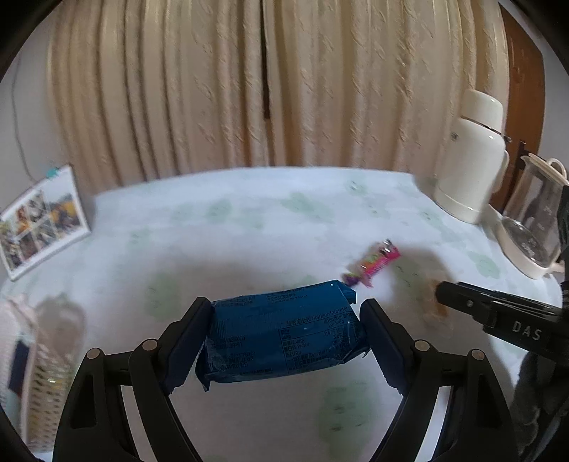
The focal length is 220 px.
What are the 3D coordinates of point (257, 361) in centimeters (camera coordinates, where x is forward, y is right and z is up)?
(8.5, -1.2, -5.3)

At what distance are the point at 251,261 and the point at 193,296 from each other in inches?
2.94

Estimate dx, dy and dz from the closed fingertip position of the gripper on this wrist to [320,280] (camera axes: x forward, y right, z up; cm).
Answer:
(8.7, 3.5, -0.6)

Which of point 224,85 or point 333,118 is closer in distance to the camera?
point 224,85

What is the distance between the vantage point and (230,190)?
0.356 m

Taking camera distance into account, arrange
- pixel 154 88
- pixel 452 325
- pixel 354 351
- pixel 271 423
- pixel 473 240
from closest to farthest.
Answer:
pixel 354 351 < pixel 271 423 < pixel 452 325 < pixel 473 240 < pixel 154 88

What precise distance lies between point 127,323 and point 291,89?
75.1 centimetres

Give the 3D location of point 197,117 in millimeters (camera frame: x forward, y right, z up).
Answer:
(667, -325, 455)

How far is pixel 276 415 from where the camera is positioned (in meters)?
0.118

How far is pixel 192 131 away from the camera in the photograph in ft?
2.225

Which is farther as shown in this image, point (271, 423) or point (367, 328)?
point (271, 423)

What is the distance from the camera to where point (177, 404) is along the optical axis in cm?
11.7

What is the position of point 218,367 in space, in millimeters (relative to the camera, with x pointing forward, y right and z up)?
(83, -30, -57)

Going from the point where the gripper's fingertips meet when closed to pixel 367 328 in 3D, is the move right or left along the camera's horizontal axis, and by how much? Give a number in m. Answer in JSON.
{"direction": "right", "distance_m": 0.039}

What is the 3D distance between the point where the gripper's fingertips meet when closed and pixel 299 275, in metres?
0.094

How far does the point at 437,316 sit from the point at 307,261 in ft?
0.511

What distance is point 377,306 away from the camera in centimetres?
9.4

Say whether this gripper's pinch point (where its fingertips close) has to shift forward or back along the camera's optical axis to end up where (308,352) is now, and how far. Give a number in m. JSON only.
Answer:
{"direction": "back", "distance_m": 0.043}

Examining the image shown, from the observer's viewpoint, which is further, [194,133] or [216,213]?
[194,133]

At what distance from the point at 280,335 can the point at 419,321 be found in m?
0.157

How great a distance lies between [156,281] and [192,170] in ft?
2.151

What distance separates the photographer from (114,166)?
0.674 metres

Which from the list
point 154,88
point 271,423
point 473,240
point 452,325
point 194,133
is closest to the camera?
point 271,423

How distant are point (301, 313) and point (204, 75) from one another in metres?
0.840

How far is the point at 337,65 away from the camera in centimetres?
58.9

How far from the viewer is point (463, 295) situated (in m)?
0.116

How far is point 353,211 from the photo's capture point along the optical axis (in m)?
0.314
